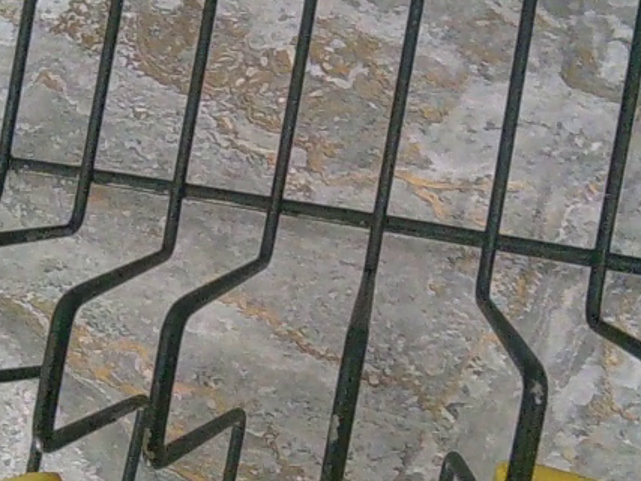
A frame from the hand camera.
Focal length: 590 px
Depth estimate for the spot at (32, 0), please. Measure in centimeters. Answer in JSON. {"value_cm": 17.7}
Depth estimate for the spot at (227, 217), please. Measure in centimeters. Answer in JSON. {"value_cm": 17.1}
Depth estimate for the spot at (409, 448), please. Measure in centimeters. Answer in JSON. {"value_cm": 16.3}
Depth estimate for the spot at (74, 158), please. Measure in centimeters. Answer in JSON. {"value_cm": 17.5}
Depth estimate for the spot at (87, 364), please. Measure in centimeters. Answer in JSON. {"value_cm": 17.0}
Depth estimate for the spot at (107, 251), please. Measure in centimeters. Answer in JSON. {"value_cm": 17.3}
